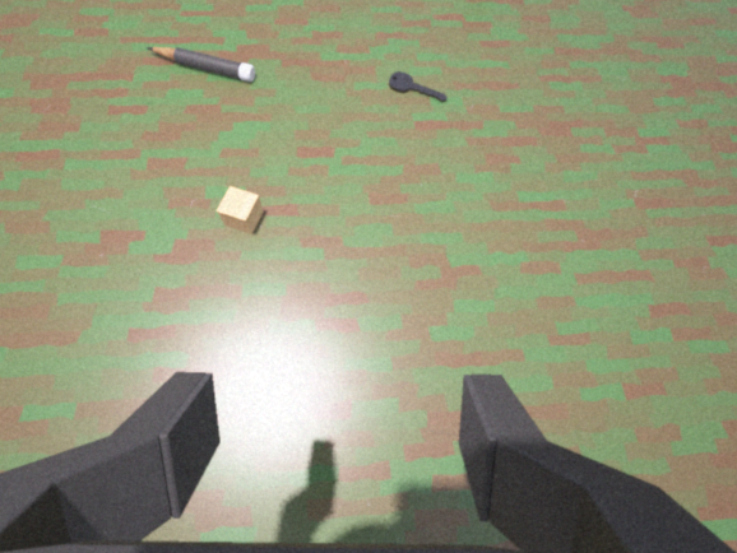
Please report the distance between the lens and the spot at pixel 404,472. Around 9.3 in
Please report the distance between the lens and the key at pixel 407,84. Around 13.4 in
Please report the distance between the lens and the marker at pixel 207,63. Around 12.9 in
Please report the distance between the lens and the spot at pixel 134,273. Around 10.6 in
Please report the distance between the lens and the spot at pixel 524,103. Around 13.5 in
